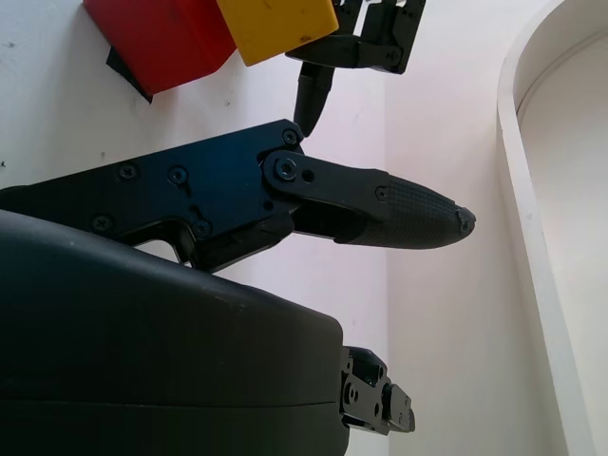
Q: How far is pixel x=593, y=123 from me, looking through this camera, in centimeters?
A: 79.6
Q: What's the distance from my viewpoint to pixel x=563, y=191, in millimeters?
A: 752
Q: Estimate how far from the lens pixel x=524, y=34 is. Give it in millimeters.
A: 810
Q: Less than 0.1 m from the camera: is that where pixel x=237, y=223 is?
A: yes
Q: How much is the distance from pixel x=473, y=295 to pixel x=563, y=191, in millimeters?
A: 305
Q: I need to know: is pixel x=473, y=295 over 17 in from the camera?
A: yes
